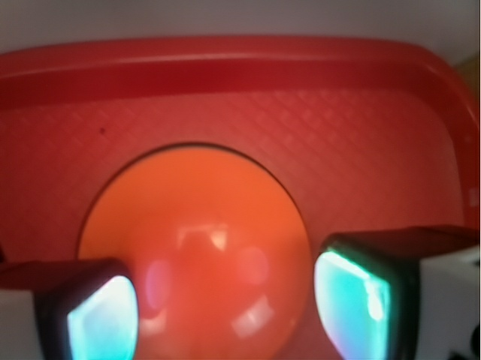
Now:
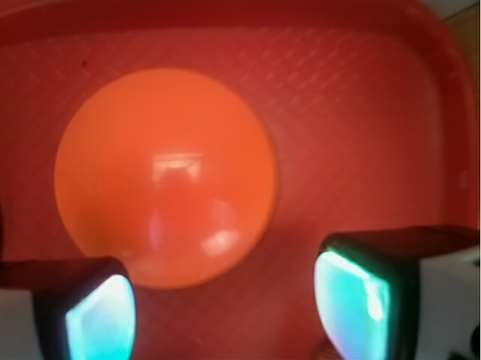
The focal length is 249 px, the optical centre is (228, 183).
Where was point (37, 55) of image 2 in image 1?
[53, 121]
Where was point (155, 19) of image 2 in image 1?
[174, 85]
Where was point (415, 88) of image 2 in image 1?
[428, 140]
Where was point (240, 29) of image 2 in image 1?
[257, 93]
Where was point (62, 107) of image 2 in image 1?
[80, 175]
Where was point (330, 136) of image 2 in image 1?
[350, 195]
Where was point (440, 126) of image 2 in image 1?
[455, 176]
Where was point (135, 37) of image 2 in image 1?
[154, 104]
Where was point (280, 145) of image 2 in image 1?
[301, 206]
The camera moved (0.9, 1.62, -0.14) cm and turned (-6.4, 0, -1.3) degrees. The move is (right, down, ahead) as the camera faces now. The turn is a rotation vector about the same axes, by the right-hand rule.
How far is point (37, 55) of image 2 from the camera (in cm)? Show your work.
Match in image 1: (53, 121)
Lens distortion: too large to triangulate
Estimated depth ≈ 9.8 cm
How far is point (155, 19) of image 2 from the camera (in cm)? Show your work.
Match in image 1: (174, 85)
Lens distortion: too large to triangulate
Estimated depth ≈ 10.1 cm
